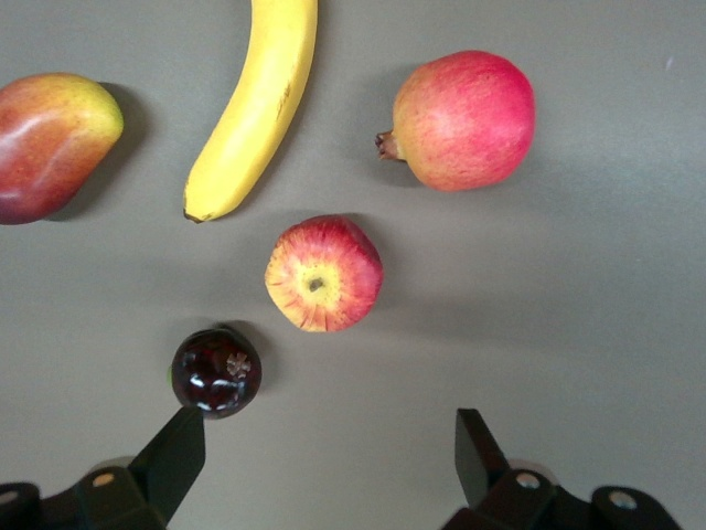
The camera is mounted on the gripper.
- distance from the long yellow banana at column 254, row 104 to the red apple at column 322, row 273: 104 millimetres.
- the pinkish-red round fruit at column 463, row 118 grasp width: 75 millimetres.
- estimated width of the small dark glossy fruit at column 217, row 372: 58 millimetres.
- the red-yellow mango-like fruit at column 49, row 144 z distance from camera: 247 millimetres.
